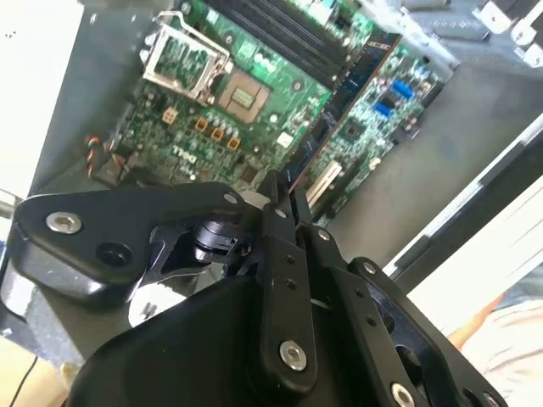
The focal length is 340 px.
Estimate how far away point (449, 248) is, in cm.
22.4
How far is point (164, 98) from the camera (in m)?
0.328
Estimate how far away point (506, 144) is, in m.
0.230
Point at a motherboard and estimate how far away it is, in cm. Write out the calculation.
Location: (242, 75)
Edge pixels: (142, 76), (418, 126)
Apparent size = sqrt((418 - 142)^2 + (126 - 76)^2) = 280 px
Real size: about 26.7 cm
Distance = focal length * real size / apparent size = 340 * 26.7 / 280 = 32.4 cm
